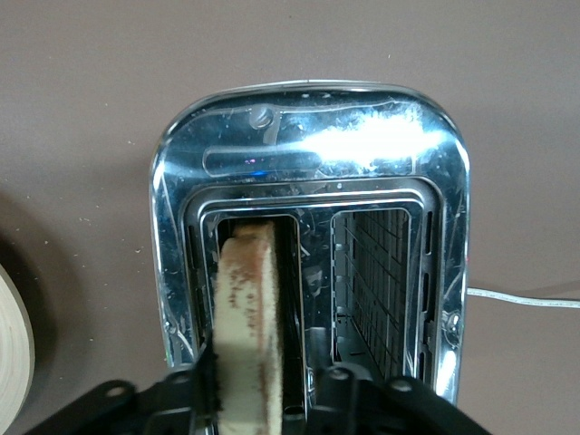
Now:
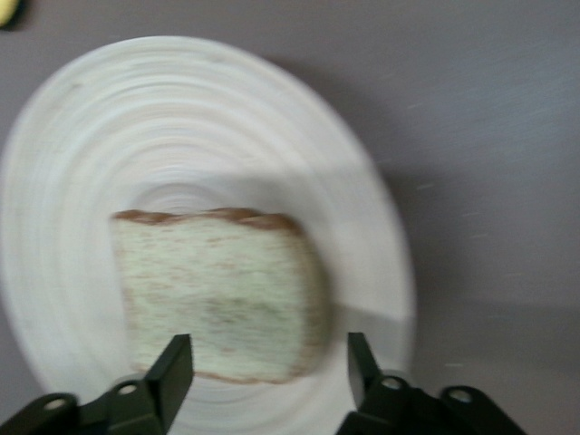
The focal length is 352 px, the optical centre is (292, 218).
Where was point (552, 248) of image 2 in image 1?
[121, 267]
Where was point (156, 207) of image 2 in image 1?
out of view
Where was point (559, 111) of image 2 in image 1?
[104, 198]
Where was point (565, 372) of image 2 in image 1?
[145, 329]
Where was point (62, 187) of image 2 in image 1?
out of view
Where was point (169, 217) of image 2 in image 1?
out of view
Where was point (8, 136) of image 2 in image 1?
out of view
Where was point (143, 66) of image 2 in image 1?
out of view
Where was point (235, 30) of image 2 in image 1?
out of view
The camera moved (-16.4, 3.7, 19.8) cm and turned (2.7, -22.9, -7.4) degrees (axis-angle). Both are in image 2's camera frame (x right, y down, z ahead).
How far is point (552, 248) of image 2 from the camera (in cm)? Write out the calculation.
In image 1: (121, 267)
Lens distortion: small
Without the rotation = (121, 267) rotated by (-2.7, 22.9, 7.4) degrees = (267, 267)
Parallax in x = 267 - 552 = -285 px
Pixels from centre = 267 - 292 = -25 px
Depth = (focal length * move right - pixels from centre * move ahead) / parallax = (352 * (-16.4) - (-25) * 19.8) / (-285) = (-5772.8 - (-495)) / (-285) = -5277.8 / (-285) = 18.5 cm
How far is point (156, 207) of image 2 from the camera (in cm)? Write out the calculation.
In image 1: out of view, so can't triangulate
Depth: about 24.7 cm
